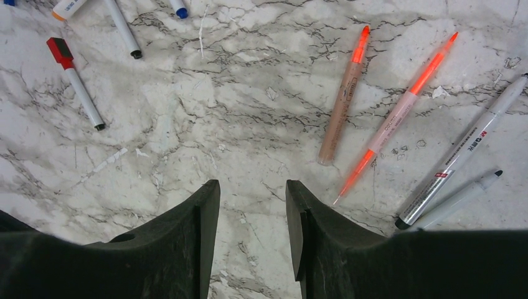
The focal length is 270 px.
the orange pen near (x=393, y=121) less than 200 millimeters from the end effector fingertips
yes
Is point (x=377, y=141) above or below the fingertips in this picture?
above
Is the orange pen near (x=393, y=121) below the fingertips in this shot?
no
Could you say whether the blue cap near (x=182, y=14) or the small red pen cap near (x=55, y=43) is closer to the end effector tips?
blue cap
